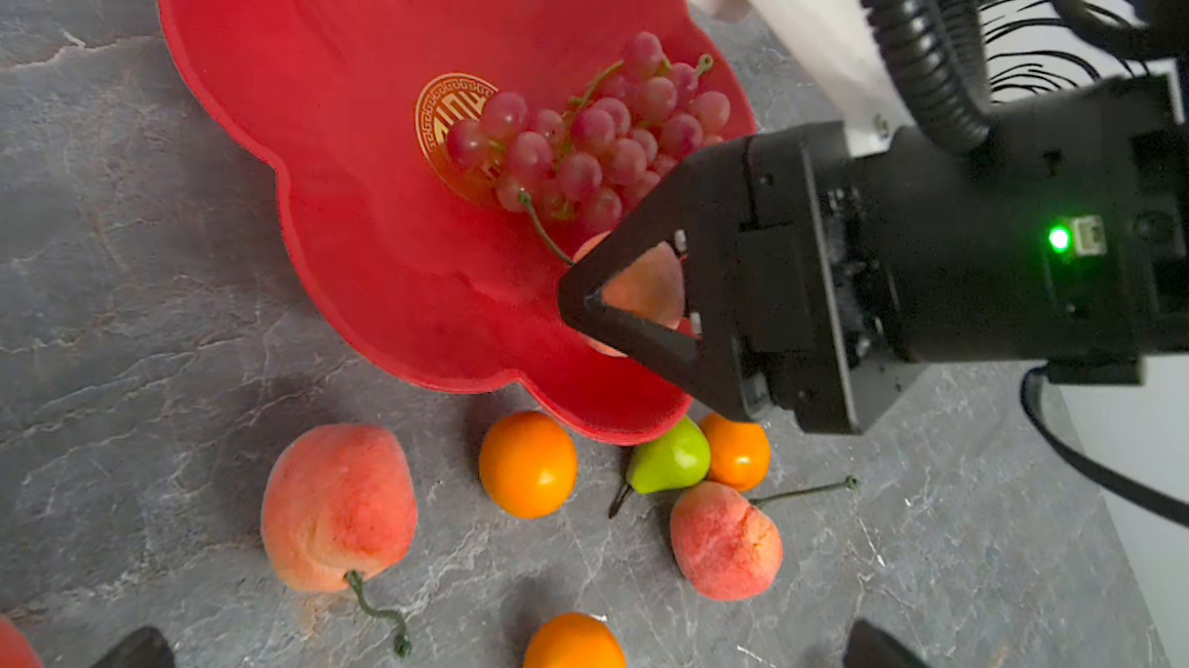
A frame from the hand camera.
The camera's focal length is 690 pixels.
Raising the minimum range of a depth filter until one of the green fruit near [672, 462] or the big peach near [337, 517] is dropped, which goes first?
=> the big peach
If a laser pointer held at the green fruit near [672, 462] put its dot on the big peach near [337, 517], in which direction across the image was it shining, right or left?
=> left
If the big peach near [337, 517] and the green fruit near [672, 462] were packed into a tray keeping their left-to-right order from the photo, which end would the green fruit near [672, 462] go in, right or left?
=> right
